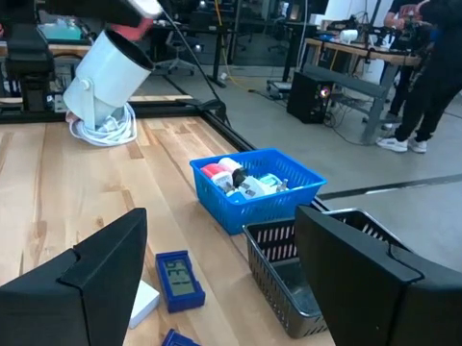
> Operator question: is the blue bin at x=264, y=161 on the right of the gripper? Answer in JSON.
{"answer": true}
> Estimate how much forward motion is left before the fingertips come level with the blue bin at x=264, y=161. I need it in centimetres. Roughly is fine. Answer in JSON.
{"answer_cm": 37}
